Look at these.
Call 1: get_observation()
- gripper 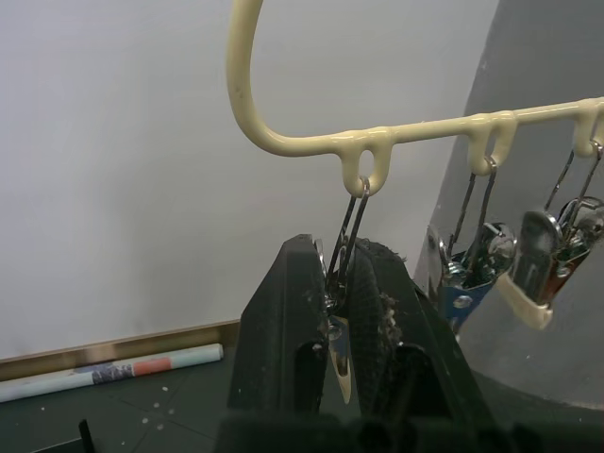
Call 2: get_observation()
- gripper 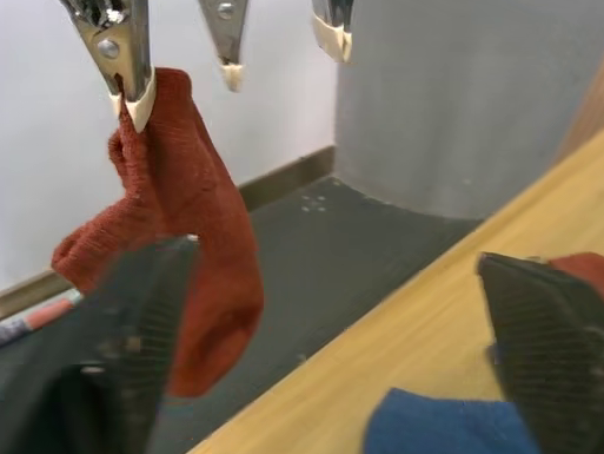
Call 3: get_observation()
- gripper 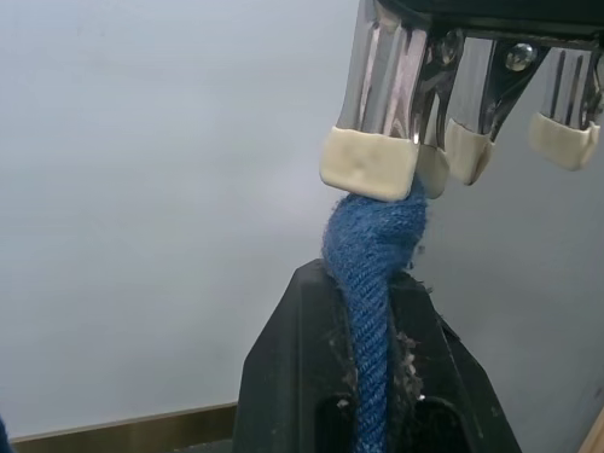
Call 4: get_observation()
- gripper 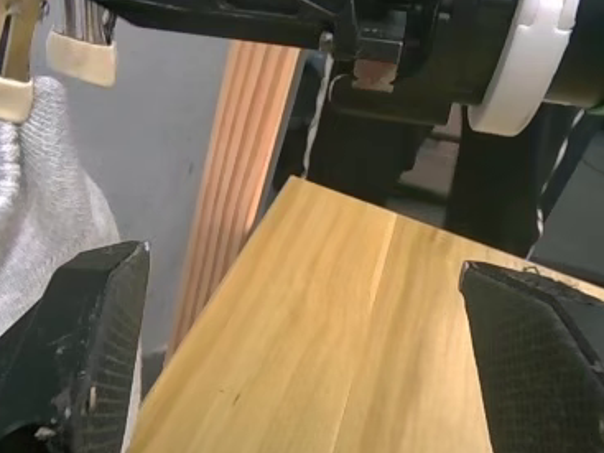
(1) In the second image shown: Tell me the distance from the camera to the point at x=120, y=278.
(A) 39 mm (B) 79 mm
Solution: (B) 79 mm
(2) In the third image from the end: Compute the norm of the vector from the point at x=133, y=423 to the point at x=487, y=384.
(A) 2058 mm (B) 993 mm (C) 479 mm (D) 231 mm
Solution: (D) 231 mm
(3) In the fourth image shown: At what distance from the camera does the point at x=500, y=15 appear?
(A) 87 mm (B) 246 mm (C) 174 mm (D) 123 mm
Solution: (D) 123 mm
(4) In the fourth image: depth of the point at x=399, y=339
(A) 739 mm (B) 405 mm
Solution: (B) 405 mm
